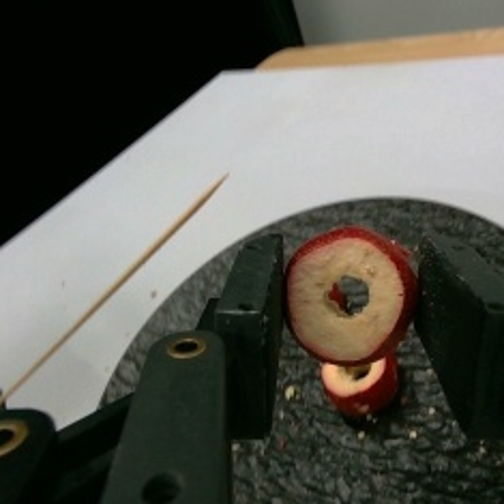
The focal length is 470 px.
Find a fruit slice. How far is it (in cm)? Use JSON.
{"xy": [361, 387], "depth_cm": 16.8}
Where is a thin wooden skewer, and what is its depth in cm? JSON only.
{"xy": [189, 211], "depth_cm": 37.6}
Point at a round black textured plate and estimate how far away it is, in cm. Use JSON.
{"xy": [402, 457], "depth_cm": 16.1}
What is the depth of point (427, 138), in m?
0.320
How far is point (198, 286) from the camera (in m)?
0.261
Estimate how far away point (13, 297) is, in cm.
38.5
